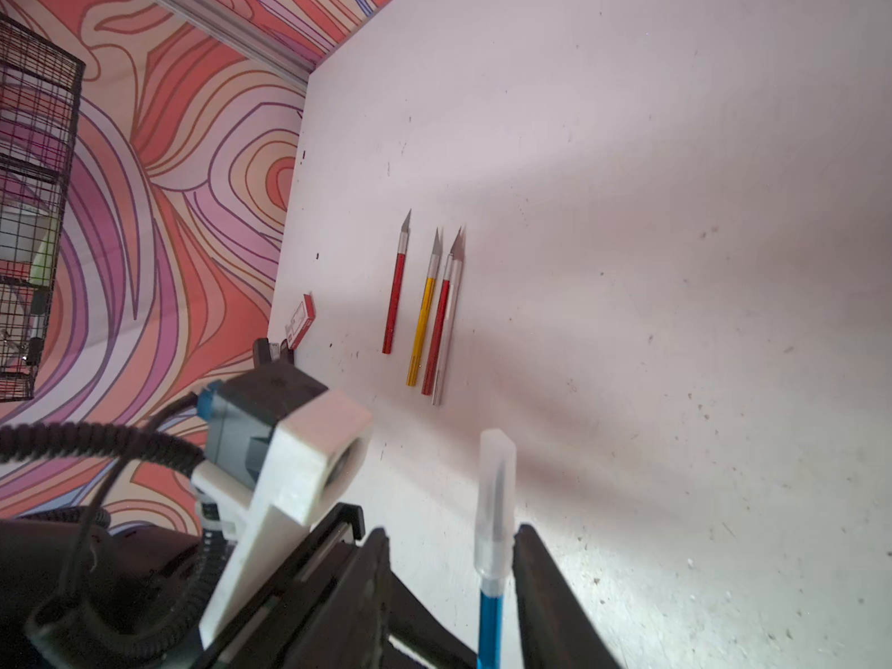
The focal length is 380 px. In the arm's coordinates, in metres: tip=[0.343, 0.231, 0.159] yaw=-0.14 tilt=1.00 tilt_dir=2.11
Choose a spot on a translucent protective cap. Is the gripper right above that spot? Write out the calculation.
Translucent protective cap: at (492, 480)
Going straight down, the gripper lands at: (656, 490)
Offset right in the picture: about -0.004 m
Offset up in the picture: about 0.014 m
Picture right, in the arm's axes = (cos(yaw), sin(yaw)) = (cos(-0.14), sin(-0.14)) = (0.990, -0.140)
Picture up, in the arm's axes = (-sin(yaw), cos(yaw)) = (0.140, 0.990)
Move = offset right * picture right + offset up * picture up = -0.004 * (0.990, -0.140) + 0.014 * (0.140, 0.990) = (-0.002, 0.014) m
Goal = tip + move = (0.343, 0.231) + (-0.002, 0.014) = (0.341, 0.245) m
Length of the move = sqrt((-0.002)^2 + 0.014^2) = 0.014 m
Lined up (within 0.02 m)? 0.014 < 0.02, so yes
